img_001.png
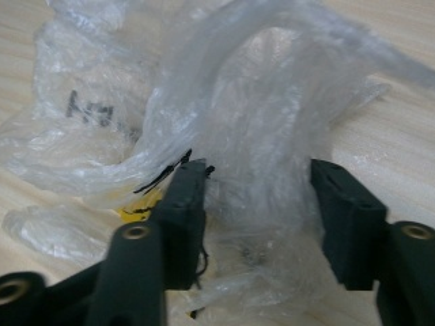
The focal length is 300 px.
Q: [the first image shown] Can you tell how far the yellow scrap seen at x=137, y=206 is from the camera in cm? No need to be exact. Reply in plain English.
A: That's 12 centimeters.
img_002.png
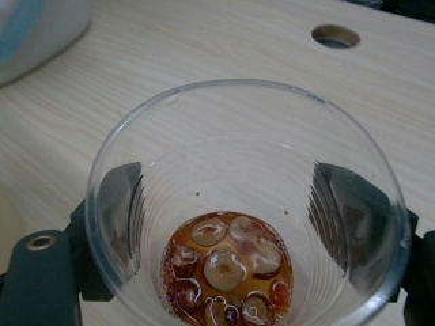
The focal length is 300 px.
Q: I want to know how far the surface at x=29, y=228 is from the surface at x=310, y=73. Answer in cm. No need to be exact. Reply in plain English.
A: ~26 centimeters
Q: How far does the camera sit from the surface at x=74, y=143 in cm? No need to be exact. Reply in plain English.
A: Close to 22 centimeters.
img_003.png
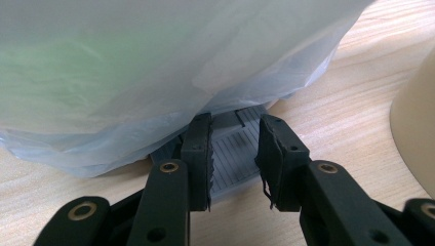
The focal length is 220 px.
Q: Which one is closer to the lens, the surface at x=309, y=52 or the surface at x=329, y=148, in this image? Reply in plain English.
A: Looks like the surface at x=309, y=52.
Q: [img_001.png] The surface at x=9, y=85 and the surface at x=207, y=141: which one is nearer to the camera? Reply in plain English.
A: It looks like the surface at x=207, y=141 is nearer.
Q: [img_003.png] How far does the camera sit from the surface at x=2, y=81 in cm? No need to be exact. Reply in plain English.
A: 7 centimeters, roughly.
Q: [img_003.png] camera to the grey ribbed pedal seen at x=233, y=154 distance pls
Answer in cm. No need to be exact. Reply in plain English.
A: About 12 centimeters from the camera.
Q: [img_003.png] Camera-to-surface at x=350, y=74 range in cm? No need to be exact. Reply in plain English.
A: The surface at x=350, y=74 sits about 18 centimeters away.
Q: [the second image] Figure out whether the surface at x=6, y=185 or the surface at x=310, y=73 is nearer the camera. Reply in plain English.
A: Pretty sure it's the surface at x=6, y=185.
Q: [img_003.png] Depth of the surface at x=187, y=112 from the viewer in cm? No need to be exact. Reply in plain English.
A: 10 centimeters or so.
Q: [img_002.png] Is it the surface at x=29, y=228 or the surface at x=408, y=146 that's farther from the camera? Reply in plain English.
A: Farther: the surface at x=408, y=146
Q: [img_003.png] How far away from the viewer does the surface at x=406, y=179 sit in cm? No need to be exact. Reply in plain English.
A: Maybe 12 centimeters.
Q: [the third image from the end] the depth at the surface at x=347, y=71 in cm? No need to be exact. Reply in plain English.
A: Estimated at 13 centimeters.
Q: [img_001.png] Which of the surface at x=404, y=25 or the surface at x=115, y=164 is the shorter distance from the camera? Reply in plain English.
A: The surface at x=115, y=164 is nearer.
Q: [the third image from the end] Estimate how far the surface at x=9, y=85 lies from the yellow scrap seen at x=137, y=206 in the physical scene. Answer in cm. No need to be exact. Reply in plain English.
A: About 13 centimeters apart.
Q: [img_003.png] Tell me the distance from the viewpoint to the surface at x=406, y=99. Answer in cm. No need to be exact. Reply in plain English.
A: The depth is 15 centimeters.
